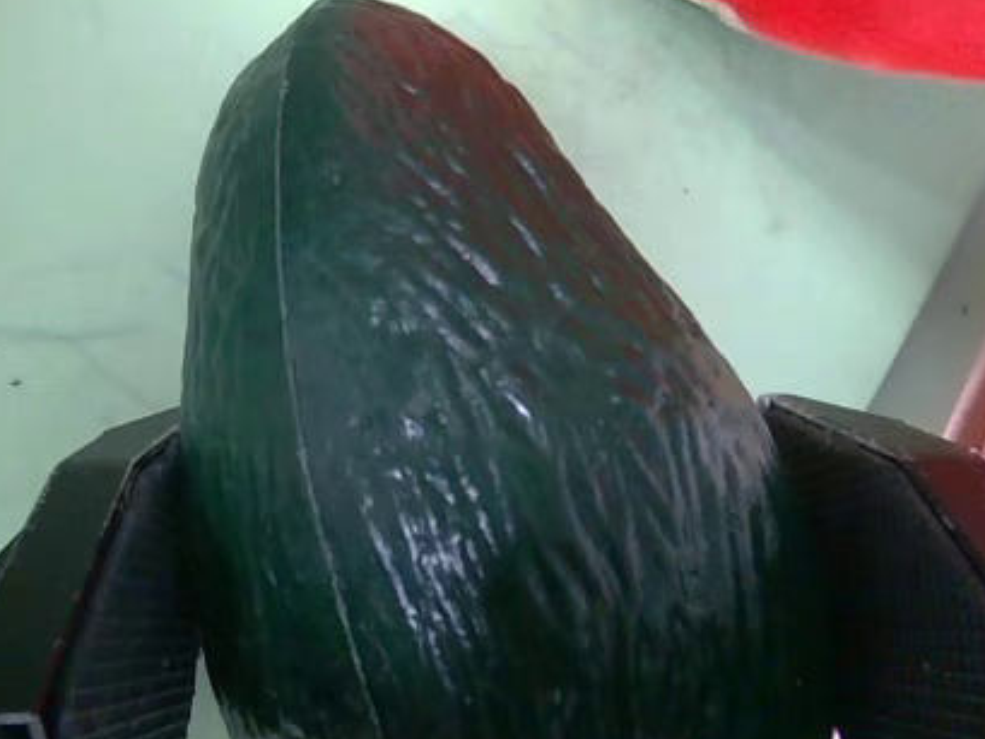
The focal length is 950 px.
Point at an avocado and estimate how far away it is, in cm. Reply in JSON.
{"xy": [504, 576], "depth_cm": 6.2}
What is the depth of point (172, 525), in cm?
7.9
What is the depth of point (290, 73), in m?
0.077
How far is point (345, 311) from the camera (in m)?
0.067
